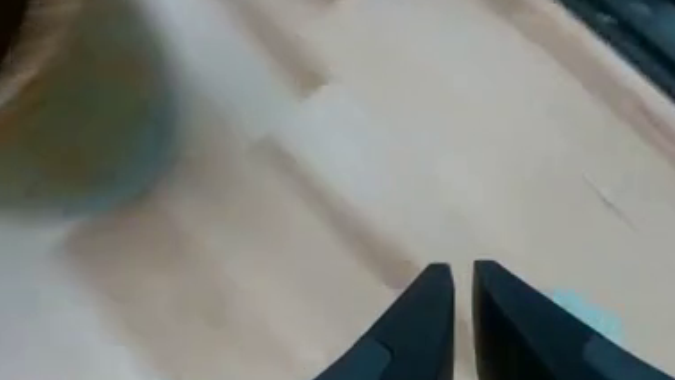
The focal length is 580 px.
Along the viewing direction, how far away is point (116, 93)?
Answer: 176 mm
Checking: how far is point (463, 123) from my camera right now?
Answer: 237 mm
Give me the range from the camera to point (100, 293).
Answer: 245 mm
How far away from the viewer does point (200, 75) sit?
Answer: 261 mm
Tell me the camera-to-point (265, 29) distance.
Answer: 261 mm
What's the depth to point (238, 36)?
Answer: 262 mm
